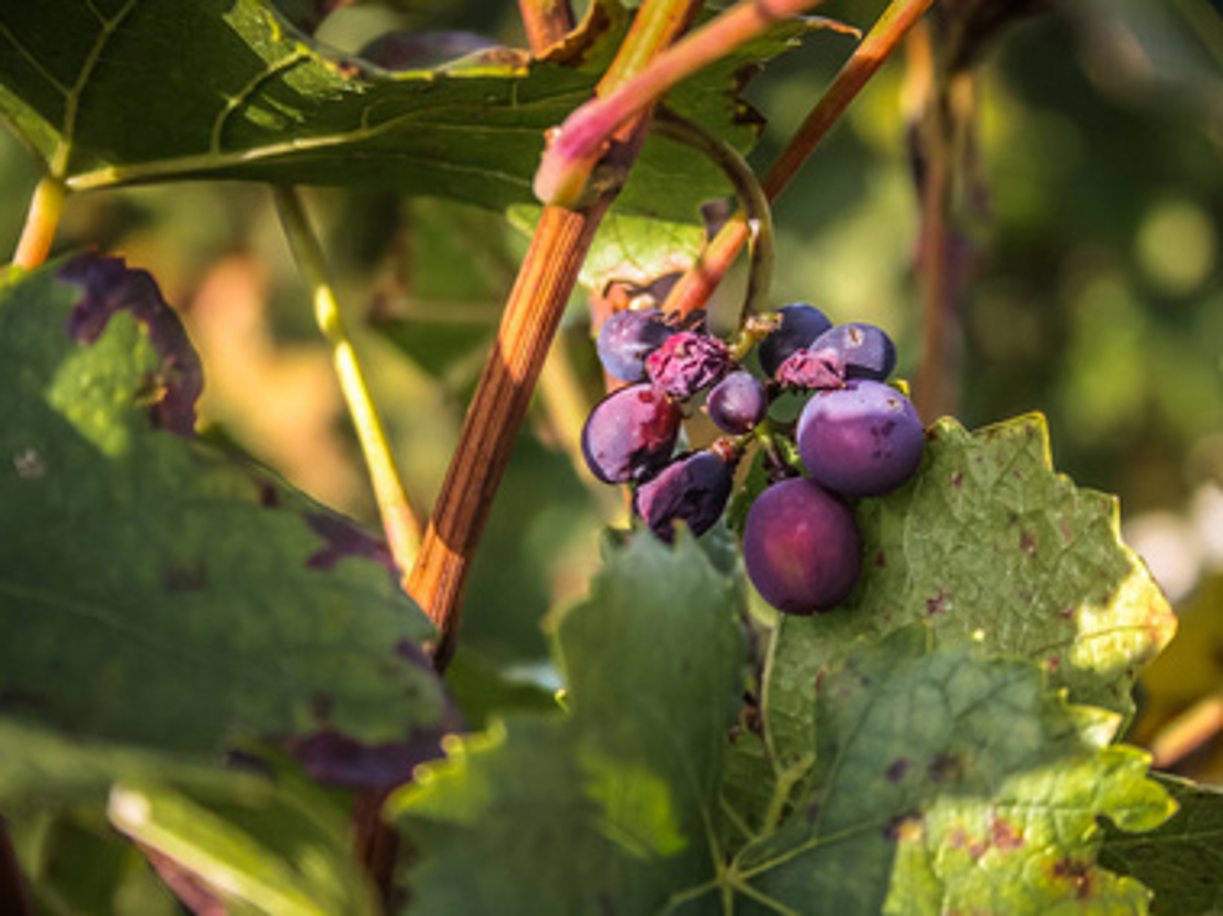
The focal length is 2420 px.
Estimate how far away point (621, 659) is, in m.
0.252
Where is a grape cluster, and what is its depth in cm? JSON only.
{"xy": [740, 408], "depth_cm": 29.1}
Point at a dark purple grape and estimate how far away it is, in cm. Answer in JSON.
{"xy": [801, 546], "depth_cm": 28.4}
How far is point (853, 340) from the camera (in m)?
0.295
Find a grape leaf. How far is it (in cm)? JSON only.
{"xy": [985, 578], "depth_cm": 28.7}
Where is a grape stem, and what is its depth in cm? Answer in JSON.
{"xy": [350, 378], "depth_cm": 32.3}
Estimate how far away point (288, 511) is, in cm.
25.8
